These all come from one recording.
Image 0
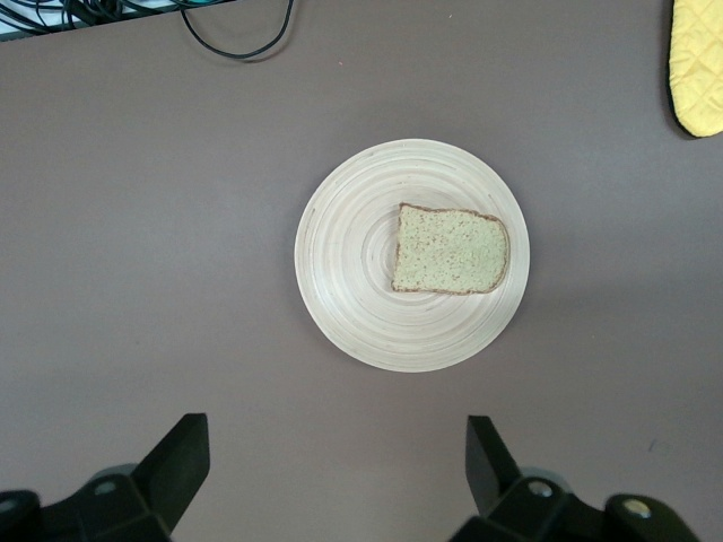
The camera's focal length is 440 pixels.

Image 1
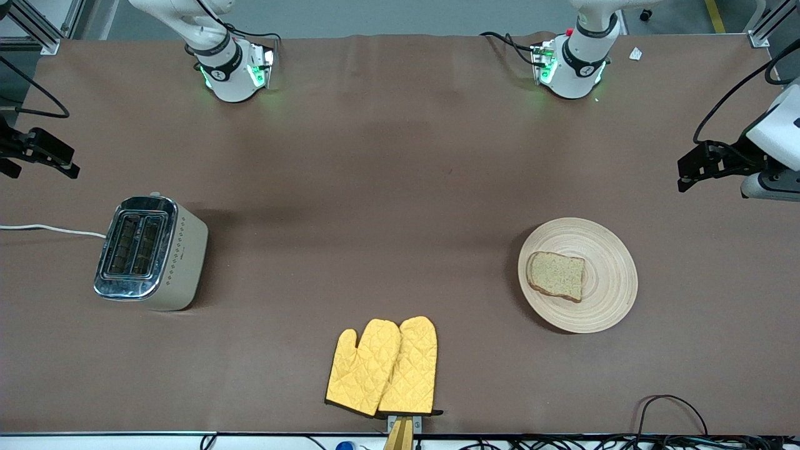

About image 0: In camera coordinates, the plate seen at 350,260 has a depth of 23.6 inches.
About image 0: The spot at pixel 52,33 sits 23.7 inches from the camera.
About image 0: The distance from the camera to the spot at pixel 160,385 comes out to 25.2 inches.
